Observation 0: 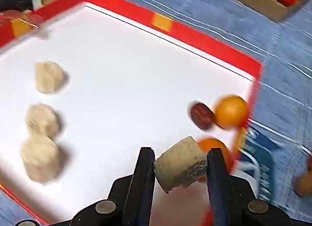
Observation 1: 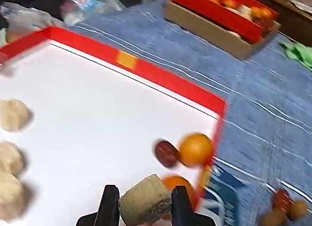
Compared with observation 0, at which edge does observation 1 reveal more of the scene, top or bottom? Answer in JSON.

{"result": "top"}

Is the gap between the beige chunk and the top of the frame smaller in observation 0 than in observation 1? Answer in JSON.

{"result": "yes"}

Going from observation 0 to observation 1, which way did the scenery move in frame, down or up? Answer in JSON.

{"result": "down"}

